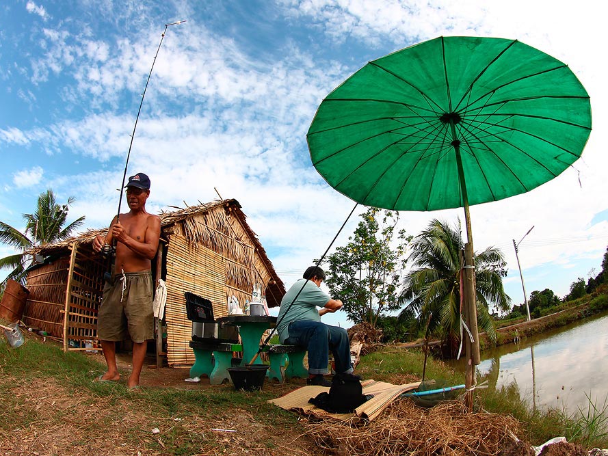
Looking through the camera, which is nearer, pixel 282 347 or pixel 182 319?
pixel 282 347

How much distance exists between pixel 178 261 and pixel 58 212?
18.1 m

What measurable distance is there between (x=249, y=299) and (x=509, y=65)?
8866mm

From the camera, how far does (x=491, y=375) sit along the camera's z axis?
38.0ft

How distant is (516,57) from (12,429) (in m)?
3.95

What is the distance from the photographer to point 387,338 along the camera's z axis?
60.9 feet

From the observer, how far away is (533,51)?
2580mm

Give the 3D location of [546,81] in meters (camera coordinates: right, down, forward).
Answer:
(1.77, -1.07, 2.84)

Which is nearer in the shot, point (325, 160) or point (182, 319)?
point (325, 160)

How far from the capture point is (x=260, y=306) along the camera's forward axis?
547cm

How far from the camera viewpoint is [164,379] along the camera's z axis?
526 cm

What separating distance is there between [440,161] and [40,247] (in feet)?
29.7

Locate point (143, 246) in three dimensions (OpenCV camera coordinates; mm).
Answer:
(-1422, 165, 3560)

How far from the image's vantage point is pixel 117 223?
351 centimetres

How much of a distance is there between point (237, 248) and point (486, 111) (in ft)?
25.2

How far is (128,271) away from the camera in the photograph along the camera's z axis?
12.0 feet

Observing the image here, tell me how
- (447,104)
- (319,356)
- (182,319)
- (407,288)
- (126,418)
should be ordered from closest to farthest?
(126,418) → (447,104) → (319,356) → (182,319) → (407,288)

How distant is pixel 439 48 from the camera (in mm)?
2584

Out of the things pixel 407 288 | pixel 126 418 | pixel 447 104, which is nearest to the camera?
pixel 126 418

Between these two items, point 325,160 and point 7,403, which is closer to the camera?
point 7,403

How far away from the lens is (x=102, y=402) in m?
2.80

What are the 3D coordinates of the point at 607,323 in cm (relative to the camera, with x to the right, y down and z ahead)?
(1112, 348, 1417)

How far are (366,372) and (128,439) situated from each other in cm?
456
